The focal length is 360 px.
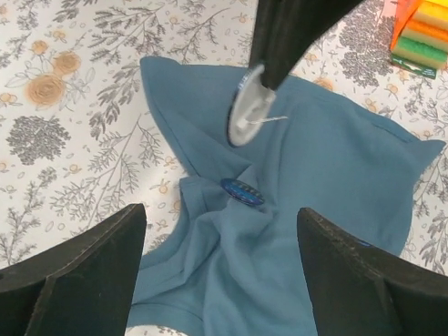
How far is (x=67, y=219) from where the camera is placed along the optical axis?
0.356 metres

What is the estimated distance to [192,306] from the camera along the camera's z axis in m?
0.338

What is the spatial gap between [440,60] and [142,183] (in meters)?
0.414

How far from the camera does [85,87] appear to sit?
0.406 m

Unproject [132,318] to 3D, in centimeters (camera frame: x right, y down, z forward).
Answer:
(-8.5, 14.1, 33.0)

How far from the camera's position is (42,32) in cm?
42.1

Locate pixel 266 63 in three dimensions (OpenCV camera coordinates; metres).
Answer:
(0.019, -0.046, 0.157)

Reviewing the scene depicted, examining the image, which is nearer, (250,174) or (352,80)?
(250,174)

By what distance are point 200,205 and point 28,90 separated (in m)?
0.234

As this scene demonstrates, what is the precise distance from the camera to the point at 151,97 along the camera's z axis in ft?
1.315

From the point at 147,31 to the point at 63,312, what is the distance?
422 mm

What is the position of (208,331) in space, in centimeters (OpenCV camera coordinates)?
(-1.3, 14.4, 31.1)

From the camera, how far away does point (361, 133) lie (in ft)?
1.362

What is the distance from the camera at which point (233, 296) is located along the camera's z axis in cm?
31.8

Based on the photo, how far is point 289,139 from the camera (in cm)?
41.4

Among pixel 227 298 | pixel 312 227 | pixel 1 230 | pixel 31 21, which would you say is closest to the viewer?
pixel 312 227

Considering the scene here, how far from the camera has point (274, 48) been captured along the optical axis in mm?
152

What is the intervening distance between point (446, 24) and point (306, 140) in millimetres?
230

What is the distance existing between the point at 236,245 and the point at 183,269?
72mm

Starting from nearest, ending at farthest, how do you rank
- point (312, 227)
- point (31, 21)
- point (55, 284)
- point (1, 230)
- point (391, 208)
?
point (55, 284) → point (312, 227) → point (1, 230) → point (391, 208) → point (31, 21)

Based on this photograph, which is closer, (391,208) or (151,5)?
(391,208)

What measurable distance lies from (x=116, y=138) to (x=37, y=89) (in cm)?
10.6
